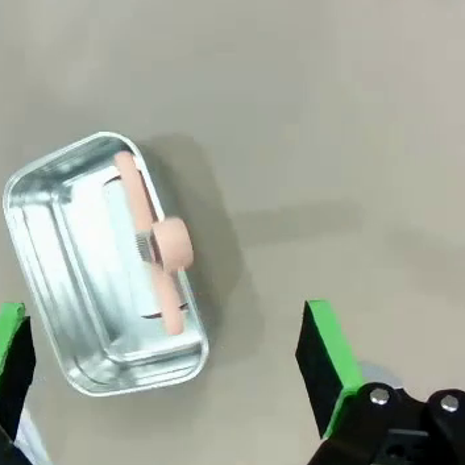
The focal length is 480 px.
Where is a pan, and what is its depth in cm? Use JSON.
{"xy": [104, 264], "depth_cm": 40.0}
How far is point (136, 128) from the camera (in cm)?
38.3
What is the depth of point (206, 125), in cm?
36.1
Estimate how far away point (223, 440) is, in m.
0.367
